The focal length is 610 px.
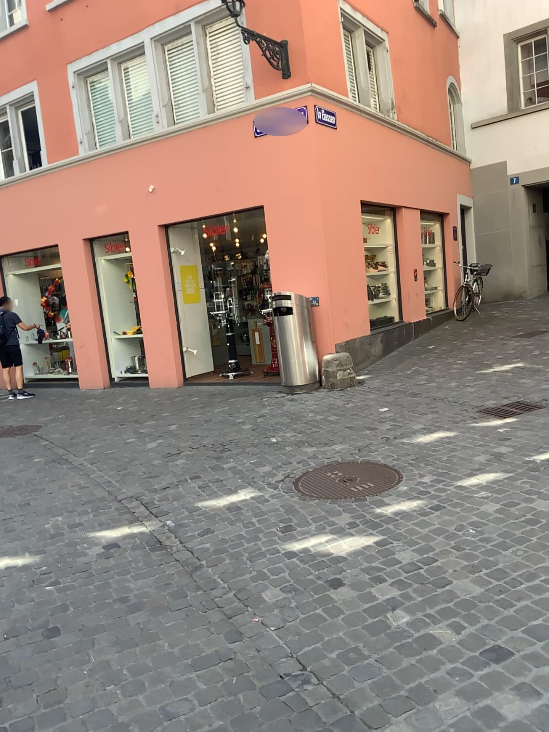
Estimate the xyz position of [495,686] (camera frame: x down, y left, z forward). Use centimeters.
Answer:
(106, -72, 200)

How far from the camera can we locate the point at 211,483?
14.9ft

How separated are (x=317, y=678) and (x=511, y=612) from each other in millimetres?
813

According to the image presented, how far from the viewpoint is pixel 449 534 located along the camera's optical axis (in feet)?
10.2

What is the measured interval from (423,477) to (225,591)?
5.61ft

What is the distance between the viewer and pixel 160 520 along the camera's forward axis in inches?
153

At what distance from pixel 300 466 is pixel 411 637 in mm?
2432

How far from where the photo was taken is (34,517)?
13.7 feet

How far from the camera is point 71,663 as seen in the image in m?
2.38

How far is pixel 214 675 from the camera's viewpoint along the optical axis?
223cm

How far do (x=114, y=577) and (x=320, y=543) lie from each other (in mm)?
1085

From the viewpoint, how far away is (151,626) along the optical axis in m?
2.61

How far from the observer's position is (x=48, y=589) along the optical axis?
3.05m

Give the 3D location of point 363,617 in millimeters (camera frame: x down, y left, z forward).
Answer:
(1041, -359, 2498)

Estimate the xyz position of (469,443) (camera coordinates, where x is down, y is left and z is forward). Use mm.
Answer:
(596, -1452, 4574)

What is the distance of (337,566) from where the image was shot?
9.79 feet
